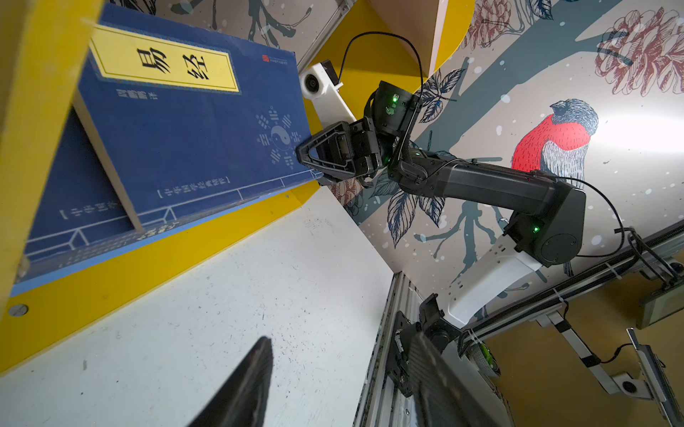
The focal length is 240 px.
Between point <97, 299> and point <181, 217>, the one closer to the camera is point <181, 217>.
Seen from the camera, point <523, 244> lies at a depth of 15.7 inches.
Point <141, 300> and point <300, 362> are 8.8 inches apart.
The estimated depth of point <300, 362> from the camera is 14.4 inches.
Point <121, 149> appears at a camera distance of 5.5 inches.
Relative to the camera, point <141, 300> sits at a depth of 10.5 inches.
